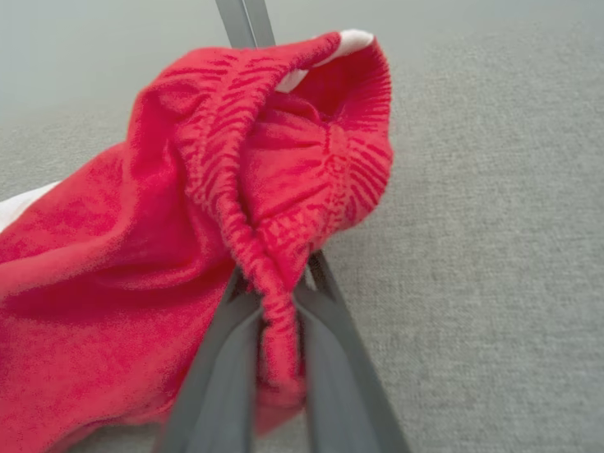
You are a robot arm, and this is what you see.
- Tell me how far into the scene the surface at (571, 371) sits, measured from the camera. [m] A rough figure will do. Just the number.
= 0.13
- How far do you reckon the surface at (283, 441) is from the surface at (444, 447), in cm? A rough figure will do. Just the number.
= 5
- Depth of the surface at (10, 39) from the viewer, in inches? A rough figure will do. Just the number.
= 25
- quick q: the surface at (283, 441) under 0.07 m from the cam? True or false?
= false
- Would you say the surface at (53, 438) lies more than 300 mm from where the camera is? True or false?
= false
